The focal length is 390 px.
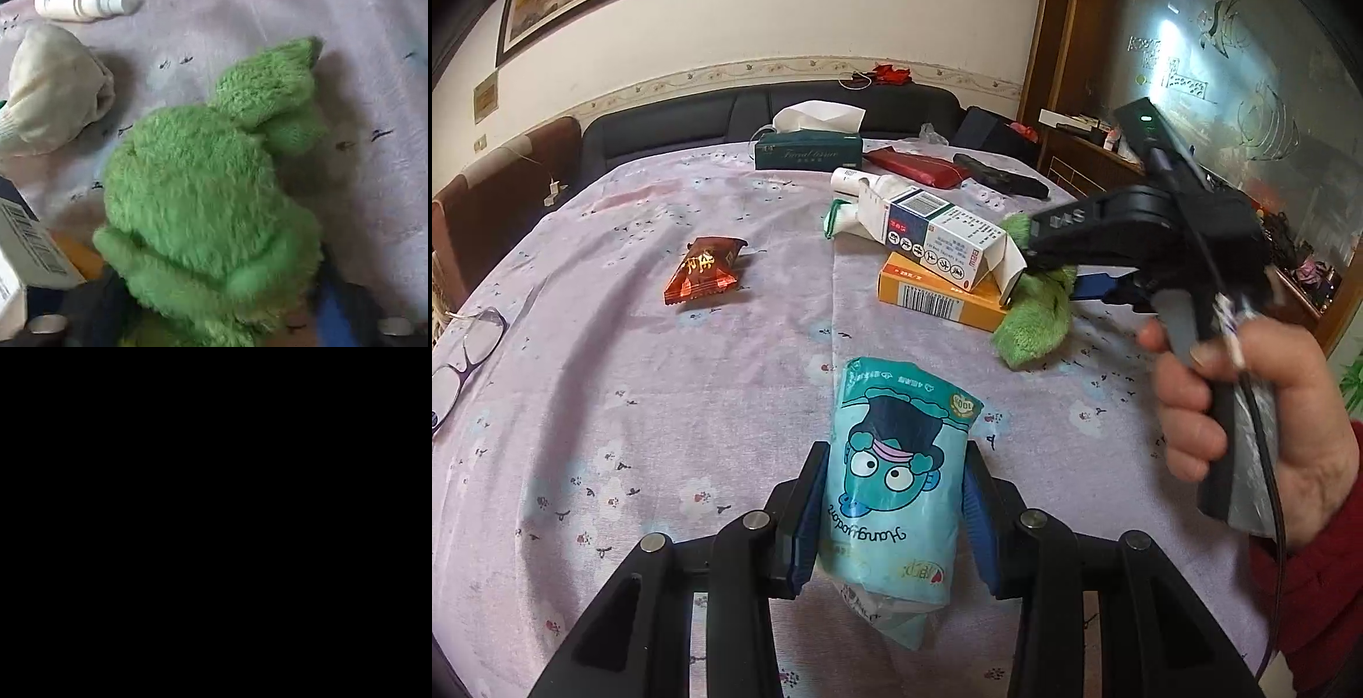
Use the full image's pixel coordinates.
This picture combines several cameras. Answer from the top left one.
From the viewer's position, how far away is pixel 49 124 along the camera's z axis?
0.571 feet

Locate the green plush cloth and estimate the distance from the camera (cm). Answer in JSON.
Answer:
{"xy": [207, 219], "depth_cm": 8.8}

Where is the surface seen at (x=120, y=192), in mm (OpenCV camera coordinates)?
(-24, 5, 98)

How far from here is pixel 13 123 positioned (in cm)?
16.8

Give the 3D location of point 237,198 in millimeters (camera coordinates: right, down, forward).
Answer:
(5, 6, 89)

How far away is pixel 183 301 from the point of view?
0.285ft

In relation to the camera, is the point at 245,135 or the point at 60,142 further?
the point at 60,142

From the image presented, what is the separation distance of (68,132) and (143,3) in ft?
0.353

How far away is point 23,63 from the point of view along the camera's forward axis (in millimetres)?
172

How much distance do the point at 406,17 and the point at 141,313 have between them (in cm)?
16.8

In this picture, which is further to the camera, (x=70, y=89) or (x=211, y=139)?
(x=70, y=89)

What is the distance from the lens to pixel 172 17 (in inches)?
8.53

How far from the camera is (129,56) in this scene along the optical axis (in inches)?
8.40

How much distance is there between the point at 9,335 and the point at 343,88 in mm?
153

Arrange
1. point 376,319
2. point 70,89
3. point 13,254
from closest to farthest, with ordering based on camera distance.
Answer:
point 376,319 < point 13,254 < point 70,89

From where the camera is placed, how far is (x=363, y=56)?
0.514 feet

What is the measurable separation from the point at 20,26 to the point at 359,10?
0.271 meters

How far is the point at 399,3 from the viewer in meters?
0.163
